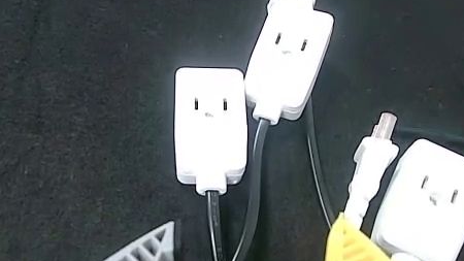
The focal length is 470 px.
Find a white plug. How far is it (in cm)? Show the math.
Pixel: (210, 106)
Endpoints: (174, 131), (246, 131)
Apparent size = 246 - 174 = 72 px
Physical size ~ 2.9 cm
Distance = focal length * physical size / apparent size = 470 * 2.9 / 72 = 18.9 cm
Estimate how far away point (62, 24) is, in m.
0.235
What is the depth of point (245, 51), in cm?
23.5
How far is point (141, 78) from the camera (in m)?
0.223
